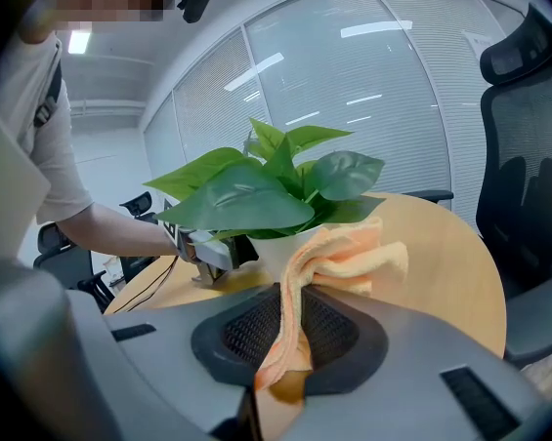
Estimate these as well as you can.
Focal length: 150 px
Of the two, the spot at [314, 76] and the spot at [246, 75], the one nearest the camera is the spot at [314, 76].
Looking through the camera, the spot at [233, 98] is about 38.8 in away.
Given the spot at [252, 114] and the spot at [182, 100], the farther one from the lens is the spot at [182, 100].
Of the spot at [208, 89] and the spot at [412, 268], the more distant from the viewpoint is the spot at [208, 89].
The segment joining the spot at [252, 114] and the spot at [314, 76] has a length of 20.6 in.
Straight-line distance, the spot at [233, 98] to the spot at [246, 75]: 8.5 in.
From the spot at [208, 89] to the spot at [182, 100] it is 19.0 in.
